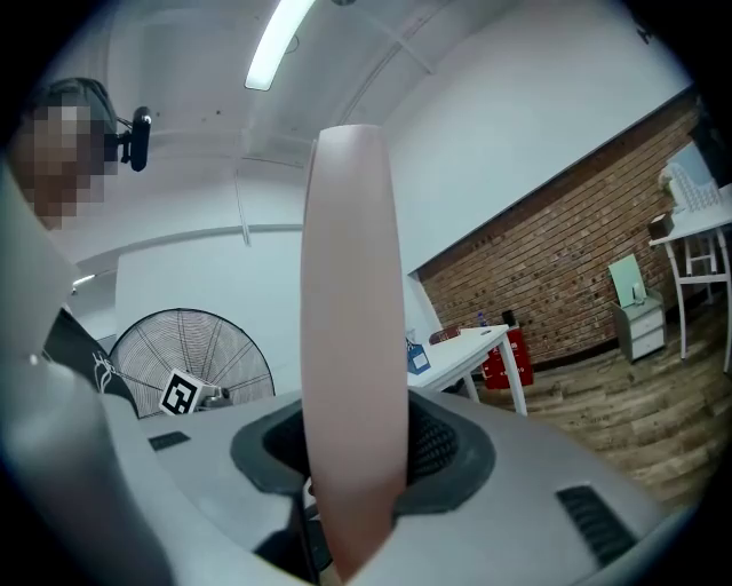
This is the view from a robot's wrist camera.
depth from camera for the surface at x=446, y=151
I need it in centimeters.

120.7 cm

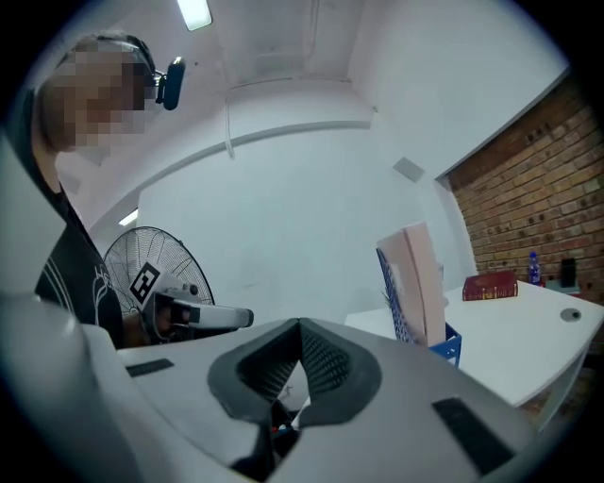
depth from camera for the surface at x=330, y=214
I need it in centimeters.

88.0 cm

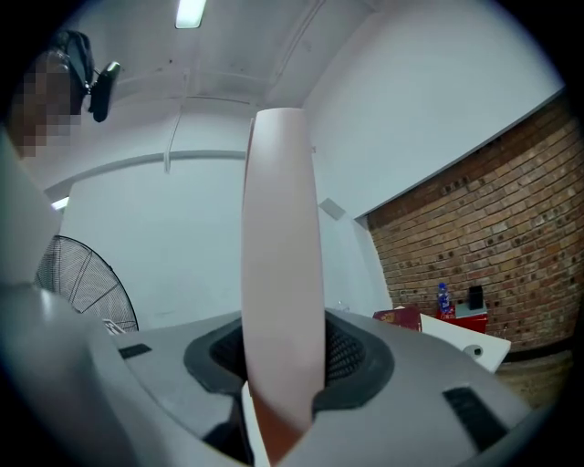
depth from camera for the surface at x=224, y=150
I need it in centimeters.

95.5 cm

